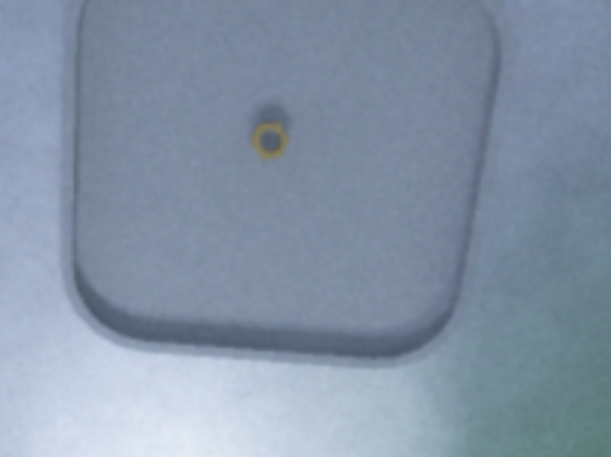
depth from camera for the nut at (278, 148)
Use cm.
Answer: 36.9
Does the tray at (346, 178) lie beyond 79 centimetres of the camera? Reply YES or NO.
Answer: NO.
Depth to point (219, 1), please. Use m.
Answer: 0.363
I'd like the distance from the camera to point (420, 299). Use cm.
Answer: 40.0
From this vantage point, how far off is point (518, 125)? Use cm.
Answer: 39.1
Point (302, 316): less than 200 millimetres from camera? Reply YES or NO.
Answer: NO.
